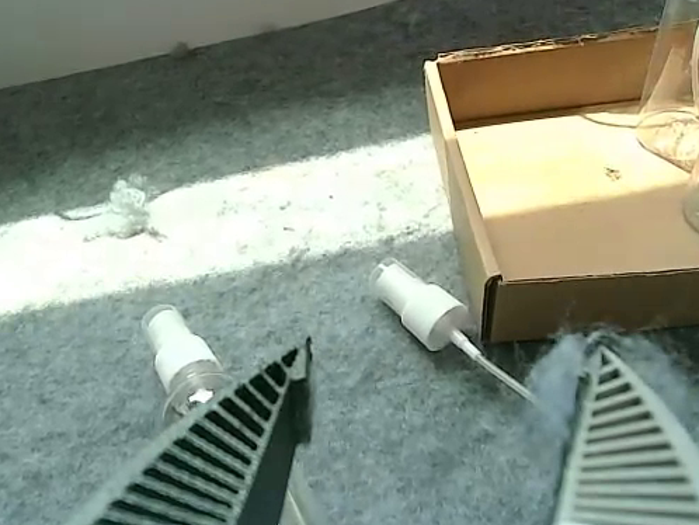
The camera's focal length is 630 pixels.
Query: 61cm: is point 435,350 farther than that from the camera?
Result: no
